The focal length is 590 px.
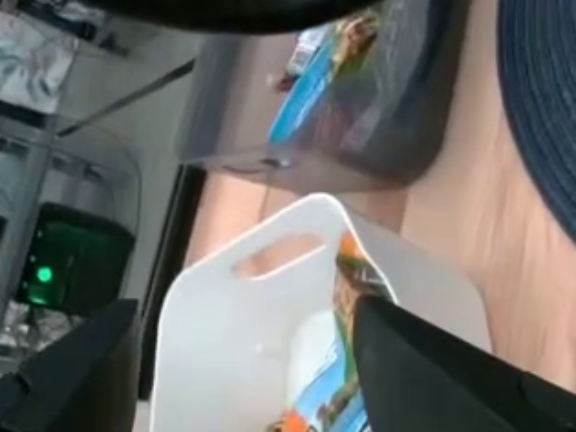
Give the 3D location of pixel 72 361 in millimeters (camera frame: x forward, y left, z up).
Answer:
(74, 28, -19)

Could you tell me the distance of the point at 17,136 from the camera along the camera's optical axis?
10.696ft

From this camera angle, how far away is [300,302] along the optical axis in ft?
0.982

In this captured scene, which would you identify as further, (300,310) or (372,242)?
(300,310)

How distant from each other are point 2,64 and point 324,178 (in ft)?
14.490

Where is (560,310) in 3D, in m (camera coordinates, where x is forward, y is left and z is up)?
(0.235, -0.099, -0.035)

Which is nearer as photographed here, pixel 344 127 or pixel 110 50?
pixel 344 127

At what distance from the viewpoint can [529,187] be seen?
26.0 cm

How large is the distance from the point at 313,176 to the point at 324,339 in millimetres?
86

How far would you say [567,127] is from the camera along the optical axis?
0.830 feet

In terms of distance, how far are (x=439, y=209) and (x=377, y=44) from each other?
0.082 meters

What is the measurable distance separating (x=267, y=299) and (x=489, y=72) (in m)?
0.149

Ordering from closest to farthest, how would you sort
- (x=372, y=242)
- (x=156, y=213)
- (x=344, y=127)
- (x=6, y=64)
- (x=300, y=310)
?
(x=372, y=242), (x=344, y=127), (x=300, y=310), (x=156, y=213), (x=6, y=64)

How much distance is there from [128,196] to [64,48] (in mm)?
1749

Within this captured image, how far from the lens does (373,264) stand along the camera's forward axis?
214 millimetres

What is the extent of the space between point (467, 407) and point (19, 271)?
3.026 meters

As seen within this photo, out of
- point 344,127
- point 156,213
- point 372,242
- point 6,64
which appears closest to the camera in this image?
point 372,242

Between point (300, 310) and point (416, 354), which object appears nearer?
point (416, 354)

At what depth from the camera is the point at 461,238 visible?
10.93 inches

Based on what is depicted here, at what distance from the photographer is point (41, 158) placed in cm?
320.3

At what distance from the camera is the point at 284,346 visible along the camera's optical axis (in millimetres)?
332

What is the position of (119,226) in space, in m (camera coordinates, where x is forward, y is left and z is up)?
(3.086, 0.904, -0.054)

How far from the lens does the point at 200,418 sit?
29.5cm
